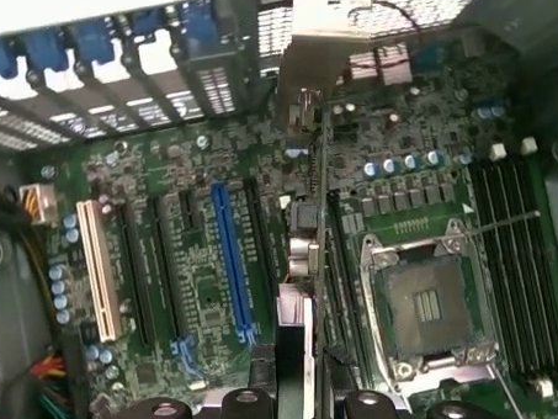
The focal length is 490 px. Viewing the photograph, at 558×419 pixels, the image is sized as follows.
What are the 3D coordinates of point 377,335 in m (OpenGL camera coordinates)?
(0.062, -0.079, -0.305)

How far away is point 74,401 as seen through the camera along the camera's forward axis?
0.28m

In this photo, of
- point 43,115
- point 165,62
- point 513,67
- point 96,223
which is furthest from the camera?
point 513,67

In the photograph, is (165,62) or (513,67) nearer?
(165,62)

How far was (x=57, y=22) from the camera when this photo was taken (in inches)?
6.31

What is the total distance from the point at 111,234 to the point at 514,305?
0.26 m

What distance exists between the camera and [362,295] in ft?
1.01

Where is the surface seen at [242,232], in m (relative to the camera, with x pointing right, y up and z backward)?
(-0.023, -0.014, -0.307)

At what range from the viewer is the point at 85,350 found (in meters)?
0.30

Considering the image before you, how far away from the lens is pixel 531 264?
30.8 cm

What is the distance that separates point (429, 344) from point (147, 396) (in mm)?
179

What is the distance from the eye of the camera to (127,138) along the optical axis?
309 mm

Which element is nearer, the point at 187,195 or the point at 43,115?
the point at 43,115

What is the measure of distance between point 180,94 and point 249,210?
3.41 inches

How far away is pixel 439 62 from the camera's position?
1.025 ft

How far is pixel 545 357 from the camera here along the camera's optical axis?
0.30m

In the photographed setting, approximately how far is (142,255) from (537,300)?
252 mm

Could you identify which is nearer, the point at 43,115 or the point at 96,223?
the point at 43,115

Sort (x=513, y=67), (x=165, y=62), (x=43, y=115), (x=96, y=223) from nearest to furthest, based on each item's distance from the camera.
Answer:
(x=165, y=62) < (x=43, y=115) < (x=96, y=223) < (x=513, y=67)

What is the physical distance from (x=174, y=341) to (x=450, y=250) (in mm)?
180

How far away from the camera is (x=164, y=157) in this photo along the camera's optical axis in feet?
1.01

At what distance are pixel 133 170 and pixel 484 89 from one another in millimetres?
233

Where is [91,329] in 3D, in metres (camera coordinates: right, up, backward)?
(-0.116, -0.075, -0.300)
